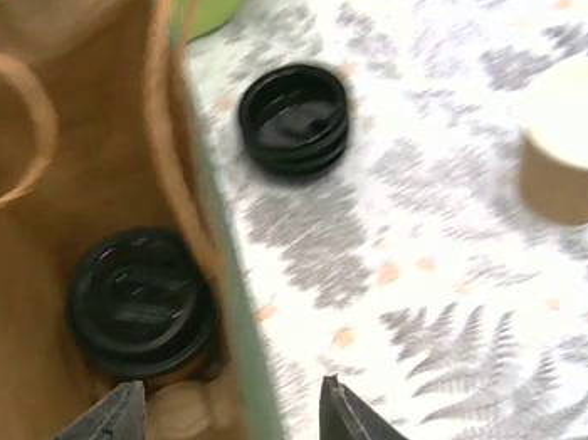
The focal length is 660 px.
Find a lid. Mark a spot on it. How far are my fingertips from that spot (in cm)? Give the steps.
Where the fingertips would meet: at (231, 398), depth ≈ 14.9 cm
Lid: at (141, 306), depth ≈ 35.6 cm
Ahead = object depth − fingertip depth = 35.6 − 14.9 = 20.7 cm
Right of the fingertips ≈ -5.0 cm
Down from the fingertips ≈ -2.3 cm
Straight-line distance = √(ahead² + right² + down²) = √(20.7² + (-5.0)² + (-2.3)²) = 21.4 cm
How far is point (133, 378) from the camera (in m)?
0.359
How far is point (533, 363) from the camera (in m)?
0.434
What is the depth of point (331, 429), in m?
0.135
